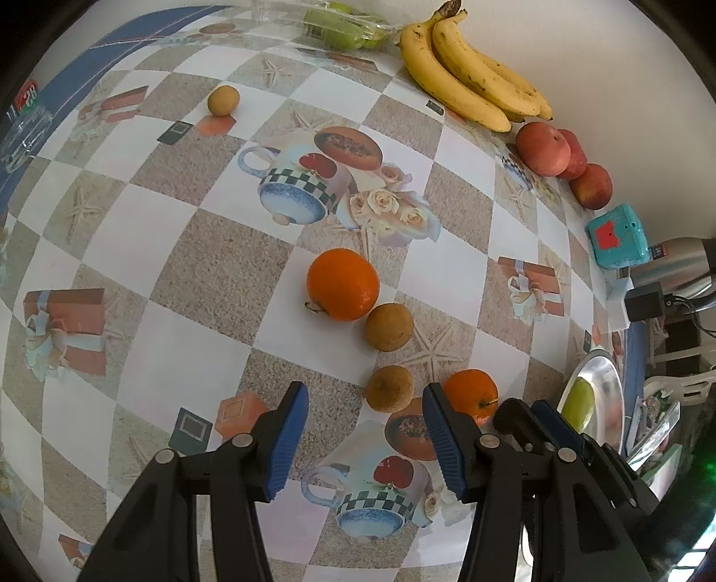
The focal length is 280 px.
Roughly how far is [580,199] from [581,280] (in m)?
0.164

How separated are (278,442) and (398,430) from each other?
3.57 inches

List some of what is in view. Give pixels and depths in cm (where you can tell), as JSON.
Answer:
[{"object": "counter", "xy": [201, 277], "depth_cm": 12.7}, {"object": "red sign", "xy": [28, 94]}]

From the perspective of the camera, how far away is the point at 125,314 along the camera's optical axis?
108 mm

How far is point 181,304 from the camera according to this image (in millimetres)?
121

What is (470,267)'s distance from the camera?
186 millimetres

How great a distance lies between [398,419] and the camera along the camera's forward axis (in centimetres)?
14.9

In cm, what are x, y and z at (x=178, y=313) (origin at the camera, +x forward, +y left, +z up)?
(12.0, 9.5, 0.1)

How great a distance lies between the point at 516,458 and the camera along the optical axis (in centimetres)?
6.5

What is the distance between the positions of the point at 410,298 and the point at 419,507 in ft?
0.442

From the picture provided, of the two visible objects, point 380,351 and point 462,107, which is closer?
point 380,351

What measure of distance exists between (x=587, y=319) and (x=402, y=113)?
0.295m

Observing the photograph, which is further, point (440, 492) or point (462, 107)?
point (462, 107)

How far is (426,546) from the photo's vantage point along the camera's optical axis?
13.8cm

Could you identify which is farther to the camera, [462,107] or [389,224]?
[462,107]

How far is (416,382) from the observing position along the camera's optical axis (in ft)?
0.517

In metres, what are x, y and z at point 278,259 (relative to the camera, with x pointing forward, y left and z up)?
(0.143, 0.046, 0.031)

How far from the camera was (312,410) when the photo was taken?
0.135m
